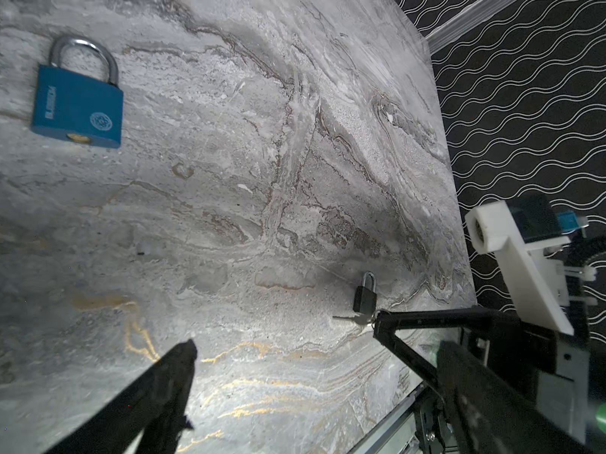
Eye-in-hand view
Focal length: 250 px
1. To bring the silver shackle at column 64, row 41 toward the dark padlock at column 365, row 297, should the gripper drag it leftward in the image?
No
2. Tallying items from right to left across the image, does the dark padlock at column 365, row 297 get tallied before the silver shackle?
Yes
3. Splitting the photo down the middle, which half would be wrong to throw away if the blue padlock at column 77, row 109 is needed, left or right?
Left
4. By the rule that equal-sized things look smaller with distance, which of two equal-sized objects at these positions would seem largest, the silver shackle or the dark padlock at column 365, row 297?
The silver shackle
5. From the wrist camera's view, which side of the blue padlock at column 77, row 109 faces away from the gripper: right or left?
Left
